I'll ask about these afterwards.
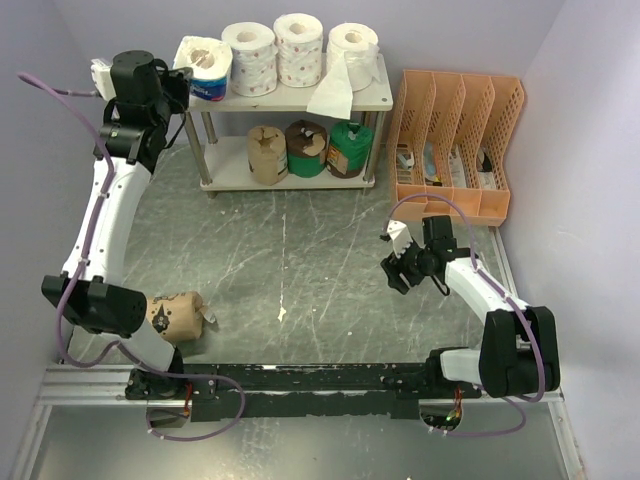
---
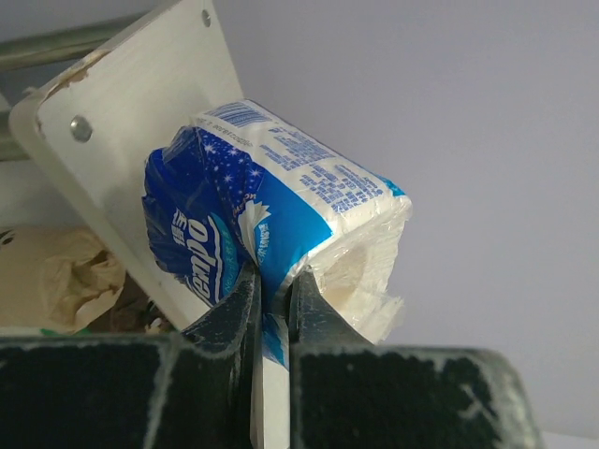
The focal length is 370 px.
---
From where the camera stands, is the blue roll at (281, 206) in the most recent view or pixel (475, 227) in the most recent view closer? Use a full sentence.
Looking at the blue roll at (281, 206) in the most recent view and pixel (475, 227) in the most recent view, the camera sits closer to the blue roll at (281, 206) in the most recent view.
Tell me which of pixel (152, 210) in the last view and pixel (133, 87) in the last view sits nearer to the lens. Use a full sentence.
Weighing pixel (152, 210) in the last view against pixel (133, 87) in the last view for camera distance, the nearer is pixel (152, 210) in the last view.
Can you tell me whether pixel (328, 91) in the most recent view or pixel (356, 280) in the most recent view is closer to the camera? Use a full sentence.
Between pixel (328, 91) in the most recent view and pixel (356, 280) in the most recent view, the lens is nearest to pixel (356, 280) in the most recent view.
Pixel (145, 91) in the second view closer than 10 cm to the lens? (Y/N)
N.
